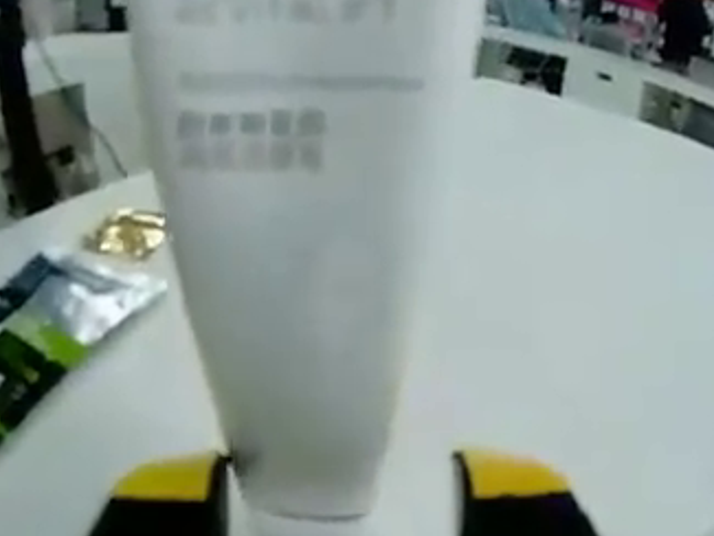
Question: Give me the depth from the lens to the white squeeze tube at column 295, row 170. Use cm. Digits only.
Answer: 6.0

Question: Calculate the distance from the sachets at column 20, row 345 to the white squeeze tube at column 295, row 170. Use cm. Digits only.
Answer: 23.2

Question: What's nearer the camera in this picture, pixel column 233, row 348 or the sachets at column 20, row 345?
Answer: pixel column 233, row 348

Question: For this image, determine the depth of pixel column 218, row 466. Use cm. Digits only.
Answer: 9.6

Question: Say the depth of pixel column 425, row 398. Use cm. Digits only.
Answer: 21.7

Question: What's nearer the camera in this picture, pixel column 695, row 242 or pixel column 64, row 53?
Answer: pixel column 695, row 242

